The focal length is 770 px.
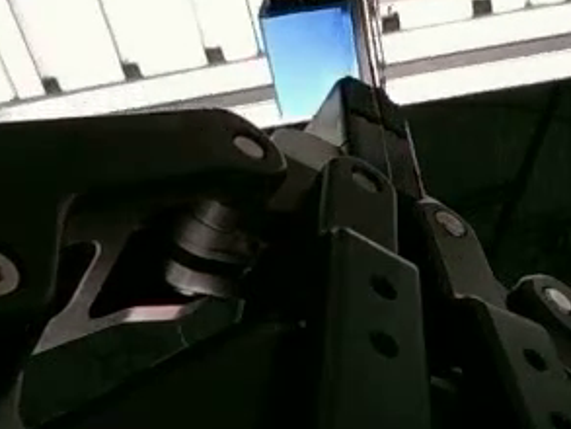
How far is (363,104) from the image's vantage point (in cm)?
15.5

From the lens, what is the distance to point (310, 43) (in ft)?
0.572

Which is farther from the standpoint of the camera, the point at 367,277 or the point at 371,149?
the point at 371,149

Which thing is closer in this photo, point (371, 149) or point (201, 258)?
point (201, 258)

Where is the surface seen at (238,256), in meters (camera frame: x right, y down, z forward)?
(-0.007, 0.006, 0.114)

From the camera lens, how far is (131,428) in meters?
0.072

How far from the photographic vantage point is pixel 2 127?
9.3 cm

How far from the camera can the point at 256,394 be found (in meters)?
0.082

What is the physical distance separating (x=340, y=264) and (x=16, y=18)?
0.296m

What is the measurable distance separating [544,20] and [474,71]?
1.46 inches

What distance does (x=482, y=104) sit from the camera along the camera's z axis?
127.3cm

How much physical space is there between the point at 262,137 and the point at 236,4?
23.1cm

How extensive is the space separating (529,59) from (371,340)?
0.287m

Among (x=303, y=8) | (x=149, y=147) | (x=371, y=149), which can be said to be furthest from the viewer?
(x=303, y=8)

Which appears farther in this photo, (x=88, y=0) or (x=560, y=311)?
(x=88, y=0)

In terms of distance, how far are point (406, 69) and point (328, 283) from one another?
274 mm

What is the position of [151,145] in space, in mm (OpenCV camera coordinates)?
(-18, -9, 104)

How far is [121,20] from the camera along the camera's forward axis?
0.342 metres

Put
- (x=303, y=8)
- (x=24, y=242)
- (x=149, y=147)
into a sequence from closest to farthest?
(x=24, y=242)
(x=149, y=147)
(x=303, y=8)

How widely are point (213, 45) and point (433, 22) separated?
0.324 ft

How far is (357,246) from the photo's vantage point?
0.100 meters

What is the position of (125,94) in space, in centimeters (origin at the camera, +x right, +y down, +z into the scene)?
(-7.5, -5.7, 36.4)

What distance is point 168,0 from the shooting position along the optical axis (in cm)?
33.5
